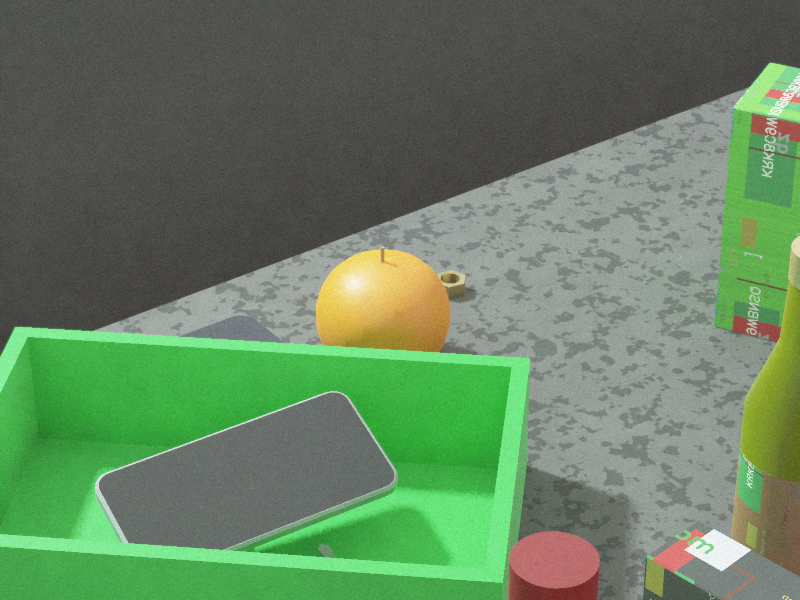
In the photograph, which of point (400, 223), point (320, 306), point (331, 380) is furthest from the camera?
point (400, 223)

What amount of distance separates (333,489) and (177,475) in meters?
0.09

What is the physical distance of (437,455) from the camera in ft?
4.13

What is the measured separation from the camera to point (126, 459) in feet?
4.16

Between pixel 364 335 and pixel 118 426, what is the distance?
6.14 inches

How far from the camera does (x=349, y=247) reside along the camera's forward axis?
1.48 metres

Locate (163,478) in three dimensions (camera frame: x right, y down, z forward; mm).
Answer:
(-128, 96, 1166)

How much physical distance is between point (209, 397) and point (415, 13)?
2.107ft

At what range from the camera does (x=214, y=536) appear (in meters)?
1.14

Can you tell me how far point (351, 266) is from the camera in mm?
1317

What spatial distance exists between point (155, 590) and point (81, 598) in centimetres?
4.0

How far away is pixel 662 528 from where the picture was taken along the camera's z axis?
121.6 cm

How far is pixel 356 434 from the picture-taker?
1198 millimetres

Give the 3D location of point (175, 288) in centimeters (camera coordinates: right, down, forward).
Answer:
(-18.5, -0.9, 178.3)

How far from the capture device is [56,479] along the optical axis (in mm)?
1252

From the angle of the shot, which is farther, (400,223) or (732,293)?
(400,223)

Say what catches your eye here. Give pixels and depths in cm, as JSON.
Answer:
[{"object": "nut", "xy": [453, 283], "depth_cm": 142.0}]

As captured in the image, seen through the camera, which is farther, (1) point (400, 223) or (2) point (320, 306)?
(1) point (400, 223)
